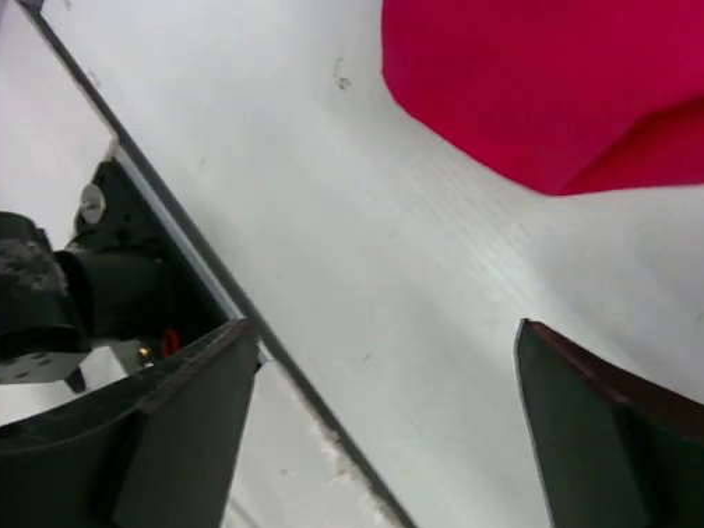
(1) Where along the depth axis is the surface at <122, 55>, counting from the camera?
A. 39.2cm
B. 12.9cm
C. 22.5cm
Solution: A
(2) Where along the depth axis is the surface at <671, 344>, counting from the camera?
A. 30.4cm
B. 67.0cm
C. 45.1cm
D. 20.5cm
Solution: D
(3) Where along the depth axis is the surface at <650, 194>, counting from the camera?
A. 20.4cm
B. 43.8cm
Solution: A
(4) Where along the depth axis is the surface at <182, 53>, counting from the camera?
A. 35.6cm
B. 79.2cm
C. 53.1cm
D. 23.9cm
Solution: A
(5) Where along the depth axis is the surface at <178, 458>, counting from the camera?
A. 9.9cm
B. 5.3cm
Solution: A
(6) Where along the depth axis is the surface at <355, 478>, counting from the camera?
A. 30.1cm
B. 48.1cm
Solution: A
